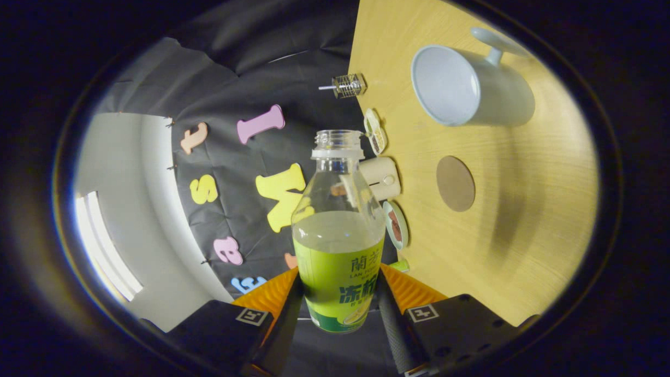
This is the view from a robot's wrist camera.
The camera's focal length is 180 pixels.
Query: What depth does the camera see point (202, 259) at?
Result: 1.026 metres.
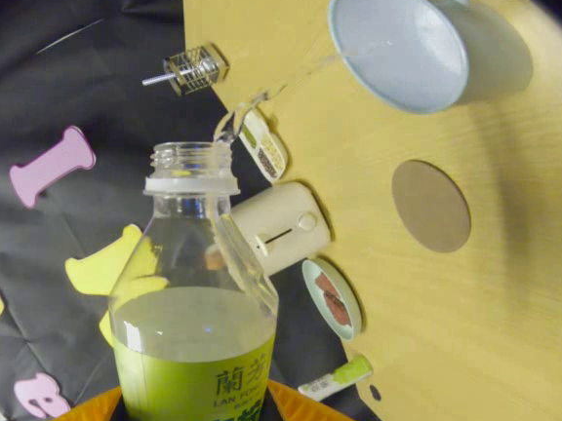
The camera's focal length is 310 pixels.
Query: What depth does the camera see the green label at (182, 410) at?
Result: 0.082 metres.
